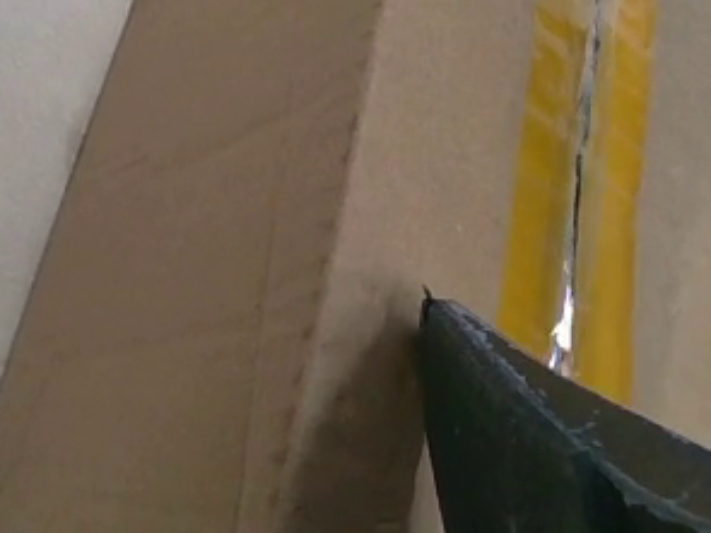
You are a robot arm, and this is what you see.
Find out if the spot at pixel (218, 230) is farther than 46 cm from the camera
no

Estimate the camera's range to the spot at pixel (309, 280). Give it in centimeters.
15.1 cm

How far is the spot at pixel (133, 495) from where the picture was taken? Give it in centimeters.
17.2 cm

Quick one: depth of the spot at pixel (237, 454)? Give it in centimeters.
14.9 cm

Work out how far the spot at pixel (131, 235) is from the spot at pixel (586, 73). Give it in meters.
0.108 m

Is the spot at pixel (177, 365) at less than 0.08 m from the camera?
no

